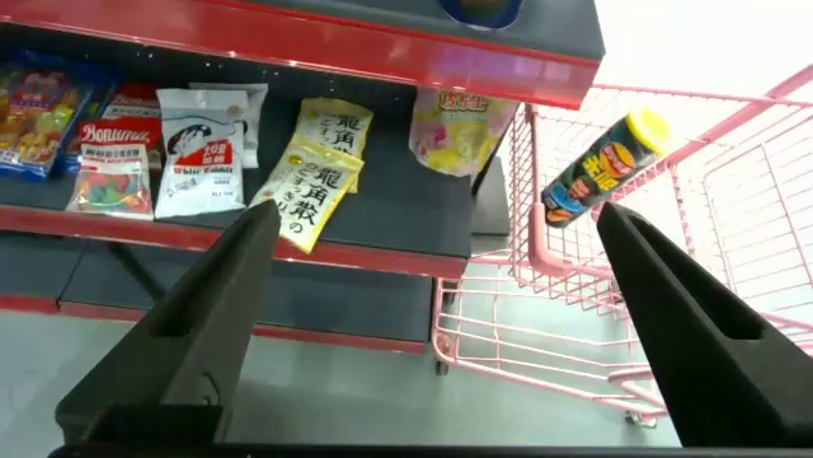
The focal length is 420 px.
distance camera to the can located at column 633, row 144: 18.6 in
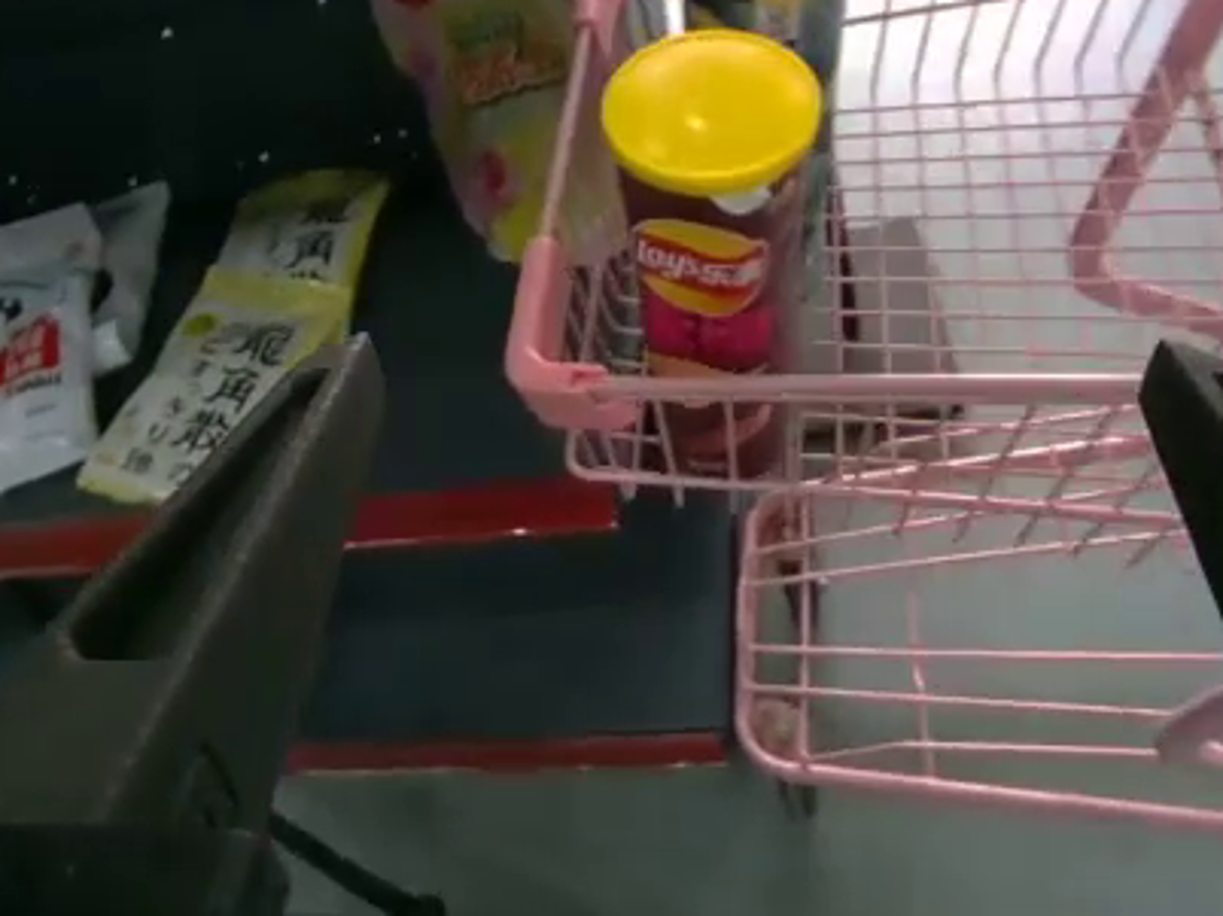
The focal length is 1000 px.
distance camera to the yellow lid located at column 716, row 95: 12.3 in
